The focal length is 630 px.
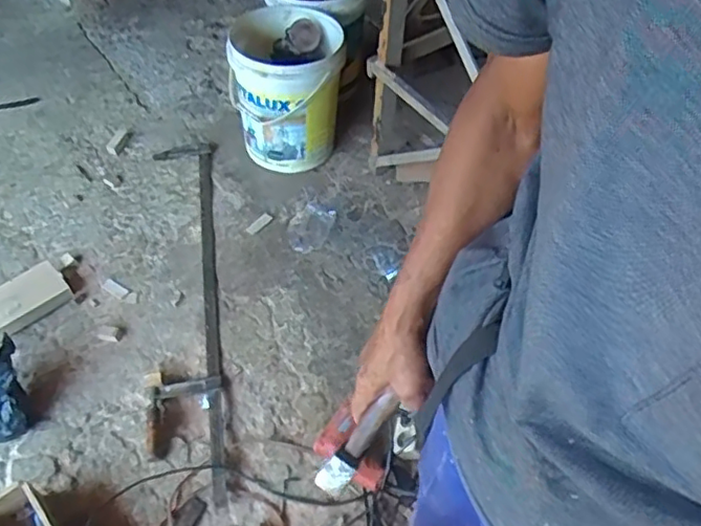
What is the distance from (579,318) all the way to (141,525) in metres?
1.16

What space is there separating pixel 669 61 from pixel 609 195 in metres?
0.06

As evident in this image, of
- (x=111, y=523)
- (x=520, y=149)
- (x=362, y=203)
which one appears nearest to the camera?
(x=520, y=149)

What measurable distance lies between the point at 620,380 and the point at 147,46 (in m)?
2.29

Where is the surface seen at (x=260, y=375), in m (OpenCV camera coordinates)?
(-0.203, 0.253, 1.421)

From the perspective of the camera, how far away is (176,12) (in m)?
2.43

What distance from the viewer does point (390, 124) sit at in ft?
5.63

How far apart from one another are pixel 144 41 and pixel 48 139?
607 mm

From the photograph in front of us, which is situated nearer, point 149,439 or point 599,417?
point 599,417

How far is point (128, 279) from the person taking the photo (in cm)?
158.5

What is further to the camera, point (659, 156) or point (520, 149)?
point (520, 149)

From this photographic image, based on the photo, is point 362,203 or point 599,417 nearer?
point 599,417

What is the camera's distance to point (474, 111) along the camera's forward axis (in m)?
0.49

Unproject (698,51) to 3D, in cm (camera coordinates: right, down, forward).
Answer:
(11.4, -6.9, 20.7)

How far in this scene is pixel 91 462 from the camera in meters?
1.31

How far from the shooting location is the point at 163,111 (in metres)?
2.00

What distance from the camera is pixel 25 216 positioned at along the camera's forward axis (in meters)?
1.72

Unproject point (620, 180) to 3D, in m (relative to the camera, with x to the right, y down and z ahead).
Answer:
(0.107, -0.033, 0.251)

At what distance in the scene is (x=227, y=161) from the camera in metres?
1.85

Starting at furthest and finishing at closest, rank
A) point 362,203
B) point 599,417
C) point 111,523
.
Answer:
point 362,203 > point 111,523 > point 599,417

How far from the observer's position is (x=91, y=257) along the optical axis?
1632mm

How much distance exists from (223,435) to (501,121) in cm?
104.4

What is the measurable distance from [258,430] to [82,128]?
1.15 metres
